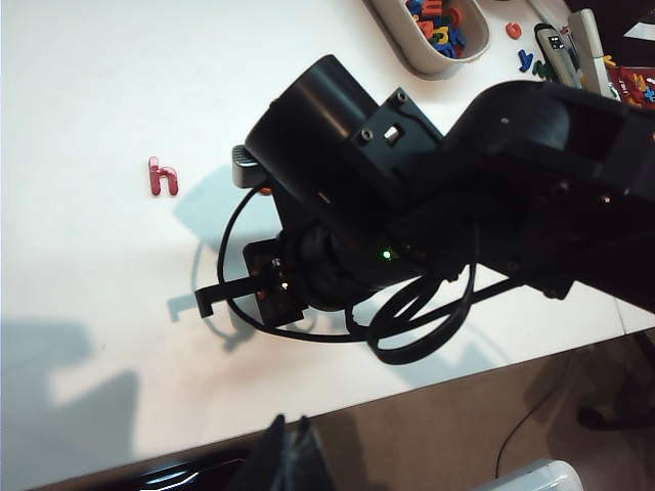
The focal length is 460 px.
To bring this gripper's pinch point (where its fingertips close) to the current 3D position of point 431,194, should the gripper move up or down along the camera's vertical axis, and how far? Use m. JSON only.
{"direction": "up", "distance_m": 0.057}

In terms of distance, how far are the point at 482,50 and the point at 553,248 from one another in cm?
44.4

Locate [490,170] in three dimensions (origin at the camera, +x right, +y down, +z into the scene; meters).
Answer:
(0.050, -0.025, 0.152)

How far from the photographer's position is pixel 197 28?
0.438m

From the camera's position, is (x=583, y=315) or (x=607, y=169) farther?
(x=583, y=315)

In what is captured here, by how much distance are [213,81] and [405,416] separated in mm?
1093

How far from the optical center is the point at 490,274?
0.502 meters

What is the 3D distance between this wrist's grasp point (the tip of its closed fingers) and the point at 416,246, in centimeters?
10.9

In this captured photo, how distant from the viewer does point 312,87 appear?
19.4 centimetres

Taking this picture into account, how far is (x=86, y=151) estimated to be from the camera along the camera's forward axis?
36.9 centimetres

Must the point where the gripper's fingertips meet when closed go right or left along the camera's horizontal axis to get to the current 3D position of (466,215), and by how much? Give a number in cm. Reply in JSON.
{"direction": "right", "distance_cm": 5.5}

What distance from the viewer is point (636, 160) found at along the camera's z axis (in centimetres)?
14.4

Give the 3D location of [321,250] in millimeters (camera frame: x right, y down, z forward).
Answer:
(-8, 2, 262)

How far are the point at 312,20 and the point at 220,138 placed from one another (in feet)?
0.600

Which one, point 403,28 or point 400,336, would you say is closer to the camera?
point 400,336

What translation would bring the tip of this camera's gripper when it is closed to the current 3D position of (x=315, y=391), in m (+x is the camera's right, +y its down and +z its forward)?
(-0.008, 0.083, 0.295)

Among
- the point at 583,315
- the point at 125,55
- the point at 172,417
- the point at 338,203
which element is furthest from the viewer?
the point at 583,315

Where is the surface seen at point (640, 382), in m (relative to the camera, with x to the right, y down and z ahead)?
(1.105, 0.492, 1.694)

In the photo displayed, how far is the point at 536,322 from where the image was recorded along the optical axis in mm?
512

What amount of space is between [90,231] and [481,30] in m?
0.471

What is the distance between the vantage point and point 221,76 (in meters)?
0.435

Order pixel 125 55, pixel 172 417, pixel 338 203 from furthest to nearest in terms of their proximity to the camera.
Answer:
pixel 125 55 → pixel 172 417 → pixel 338 203

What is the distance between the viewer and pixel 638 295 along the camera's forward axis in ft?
0.484

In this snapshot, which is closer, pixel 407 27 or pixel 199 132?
pixel 199 132

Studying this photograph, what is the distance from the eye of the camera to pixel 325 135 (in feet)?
0.640

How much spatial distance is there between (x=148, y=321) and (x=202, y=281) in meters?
0.050

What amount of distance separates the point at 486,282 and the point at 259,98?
29.9cm
